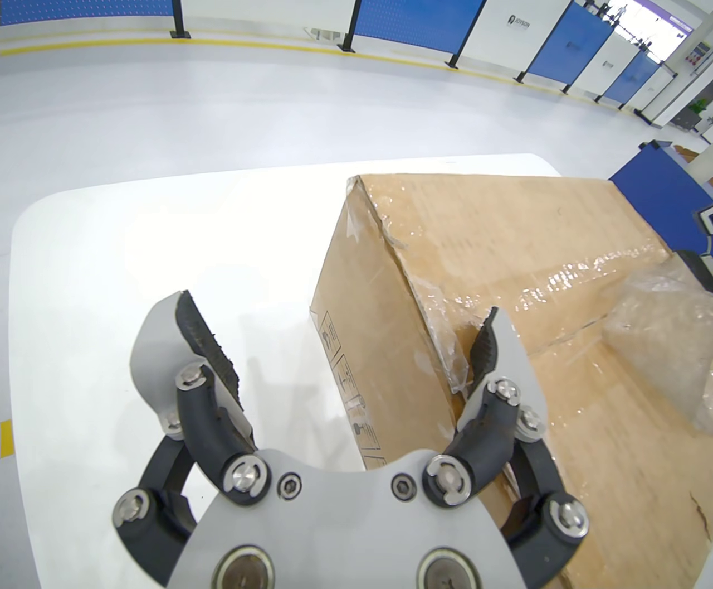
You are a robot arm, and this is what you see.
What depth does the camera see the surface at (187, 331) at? Approx. 8.8 cm.
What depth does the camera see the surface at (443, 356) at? Approx. 11.6 cm.
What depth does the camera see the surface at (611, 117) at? Approx. 436.5 cm.
